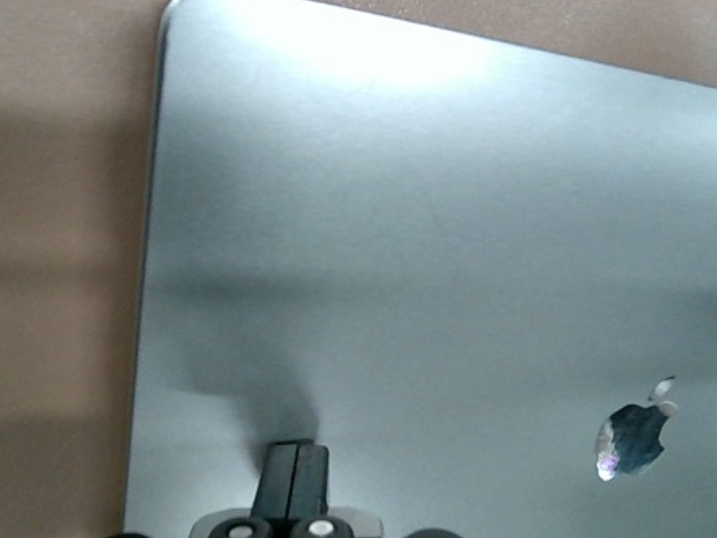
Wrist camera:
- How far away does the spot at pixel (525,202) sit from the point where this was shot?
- Close to 17.4 centimetres.
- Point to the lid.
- (464,254)
